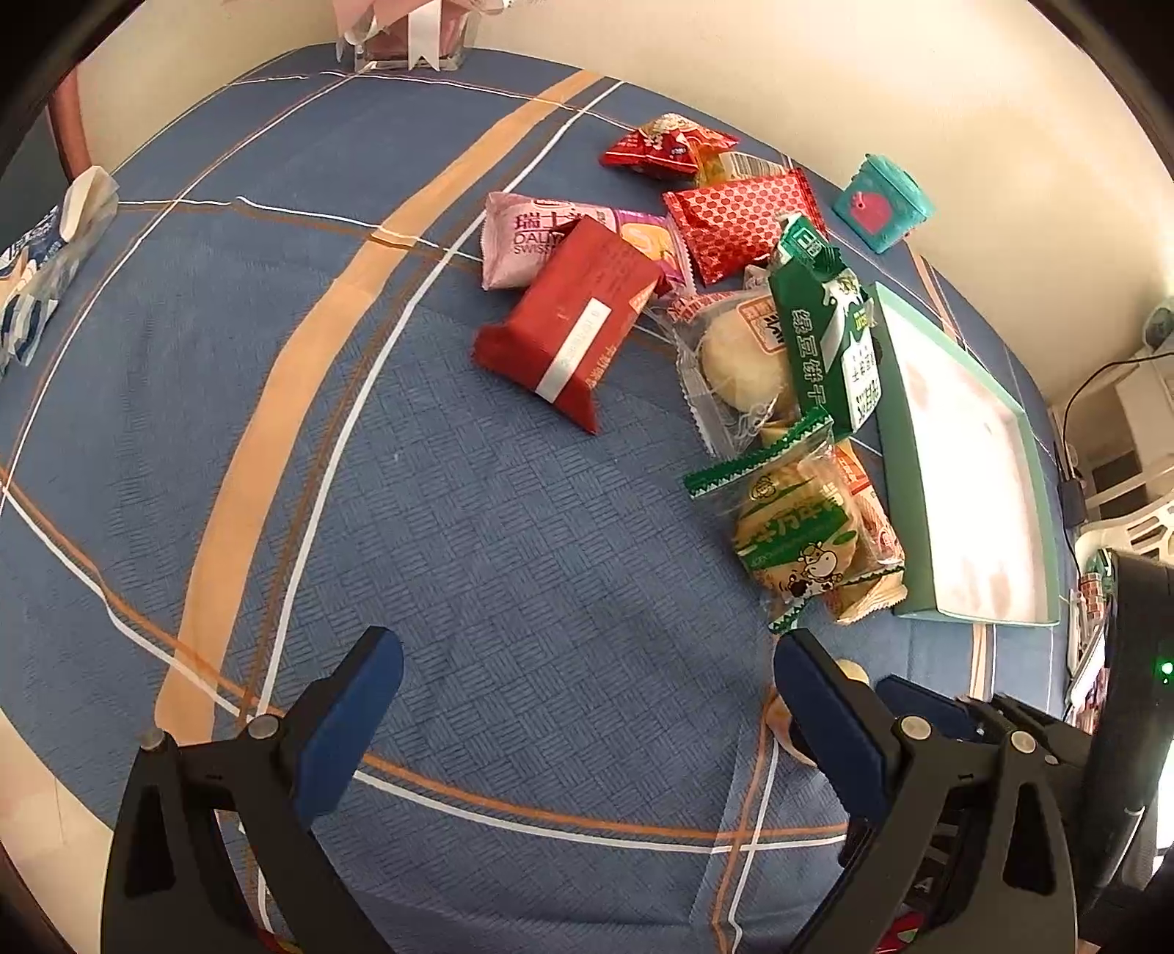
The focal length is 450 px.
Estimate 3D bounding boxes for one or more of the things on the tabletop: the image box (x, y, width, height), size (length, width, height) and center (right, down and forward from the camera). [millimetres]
- clear plastic bag: [684, 409, 182, 224]; [75, 38, 46]; [79, 21, 162] mm

